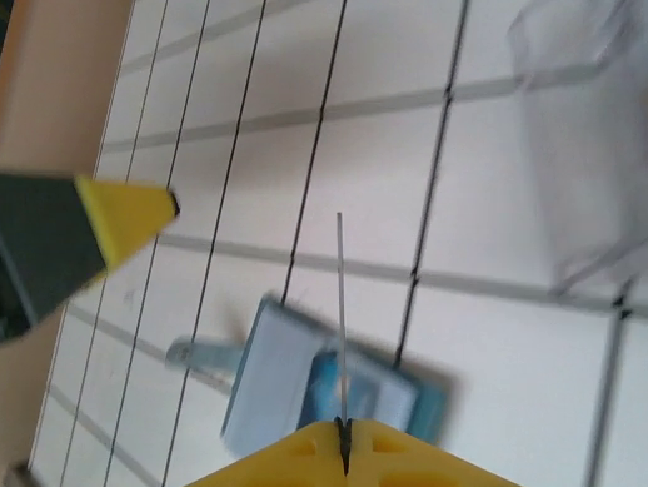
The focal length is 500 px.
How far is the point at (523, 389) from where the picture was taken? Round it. 21 centimeters, roughly.
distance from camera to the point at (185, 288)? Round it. About 42 centimeters from the camera.
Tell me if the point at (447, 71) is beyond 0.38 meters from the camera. no
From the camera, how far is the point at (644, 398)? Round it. Its depth is about 18 centimeters.
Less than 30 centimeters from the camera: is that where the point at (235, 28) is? no
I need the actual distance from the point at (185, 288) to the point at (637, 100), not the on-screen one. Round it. roughly 35 centimeters
